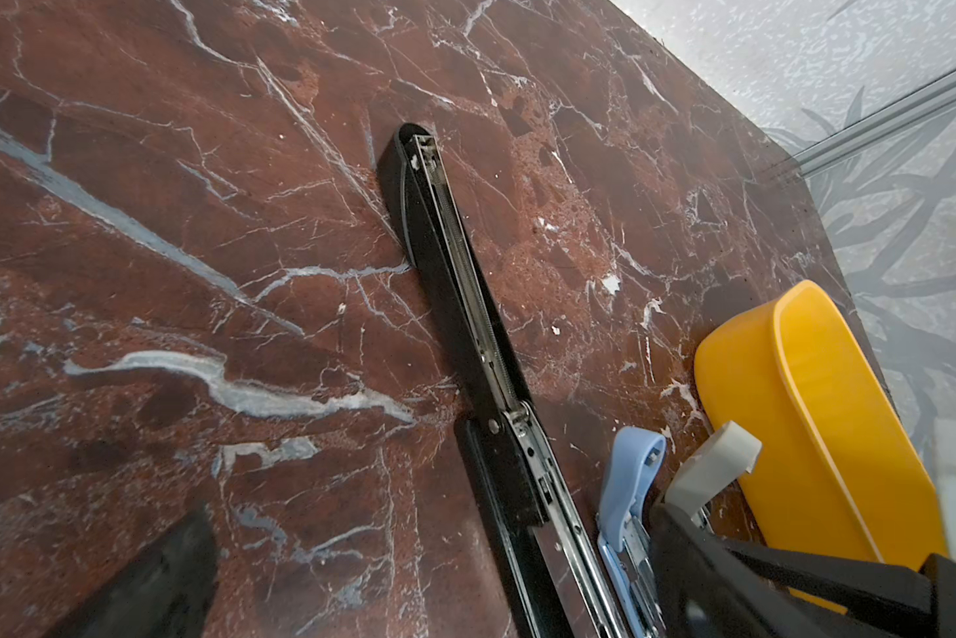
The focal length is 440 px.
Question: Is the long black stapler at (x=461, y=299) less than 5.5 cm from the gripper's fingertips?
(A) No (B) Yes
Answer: A

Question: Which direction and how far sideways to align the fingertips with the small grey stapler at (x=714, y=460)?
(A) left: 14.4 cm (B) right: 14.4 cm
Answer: B

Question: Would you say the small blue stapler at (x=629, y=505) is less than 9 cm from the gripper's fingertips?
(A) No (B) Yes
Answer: A

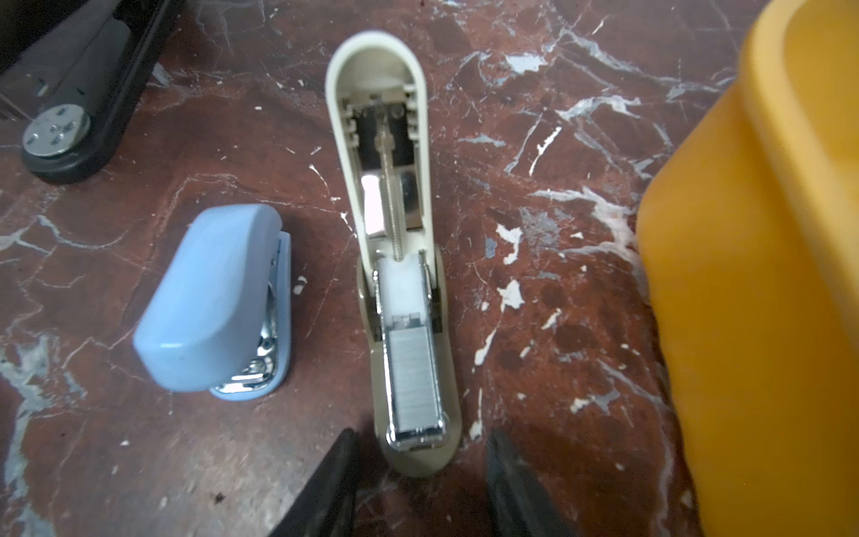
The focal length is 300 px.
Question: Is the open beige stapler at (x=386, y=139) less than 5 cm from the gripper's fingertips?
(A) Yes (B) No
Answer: B

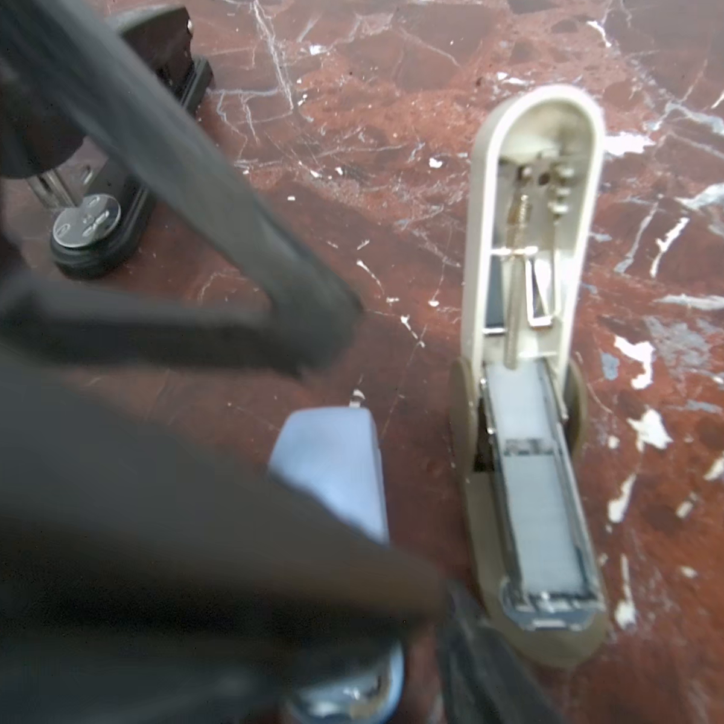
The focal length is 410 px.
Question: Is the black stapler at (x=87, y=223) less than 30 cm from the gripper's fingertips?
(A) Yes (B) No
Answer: A

